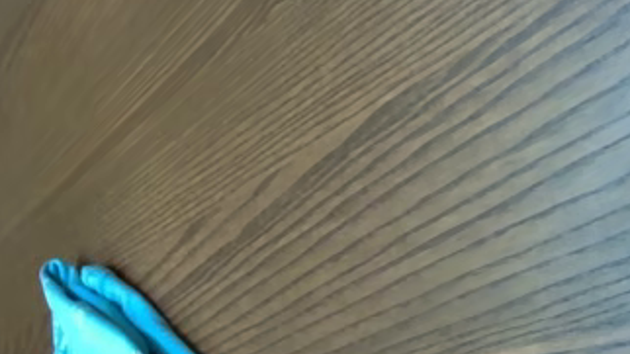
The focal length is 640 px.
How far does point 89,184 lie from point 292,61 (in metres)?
0.229

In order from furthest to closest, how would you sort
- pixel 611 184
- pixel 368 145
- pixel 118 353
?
pixel 118 353 → pixel 368 145 → pixel 611 184

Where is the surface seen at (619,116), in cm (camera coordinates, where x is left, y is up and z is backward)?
(-11.1, 2.2, -23.9)

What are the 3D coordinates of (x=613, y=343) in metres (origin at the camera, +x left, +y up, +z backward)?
(-0.111, -0.062, -0.243)

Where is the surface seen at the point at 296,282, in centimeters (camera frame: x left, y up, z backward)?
(1.1, -5.7, -34.7)

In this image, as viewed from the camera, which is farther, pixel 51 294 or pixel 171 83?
pixel 51 294

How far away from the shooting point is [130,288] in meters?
0.443

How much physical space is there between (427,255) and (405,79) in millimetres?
81

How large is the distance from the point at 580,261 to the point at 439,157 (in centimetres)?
7.2

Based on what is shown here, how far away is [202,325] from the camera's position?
0.401 metres

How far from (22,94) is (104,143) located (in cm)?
14.6

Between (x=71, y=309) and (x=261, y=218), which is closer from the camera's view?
(x=261, y=218)

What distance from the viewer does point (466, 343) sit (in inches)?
11.13

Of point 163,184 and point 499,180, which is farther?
point 163,184

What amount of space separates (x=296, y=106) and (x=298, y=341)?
0.127 m

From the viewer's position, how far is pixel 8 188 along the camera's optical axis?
0.585 meters

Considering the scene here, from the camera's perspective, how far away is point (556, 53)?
252mm

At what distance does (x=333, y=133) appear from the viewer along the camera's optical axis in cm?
32.6

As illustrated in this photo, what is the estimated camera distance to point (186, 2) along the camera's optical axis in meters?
0.399

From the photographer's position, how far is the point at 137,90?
0.437 m

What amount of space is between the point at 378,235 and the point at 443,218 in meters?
0.037

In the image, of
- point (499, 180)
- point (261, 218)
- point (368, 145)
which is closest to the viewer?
point (499, 180)

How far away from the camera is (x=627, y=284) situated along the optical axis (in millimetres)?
239
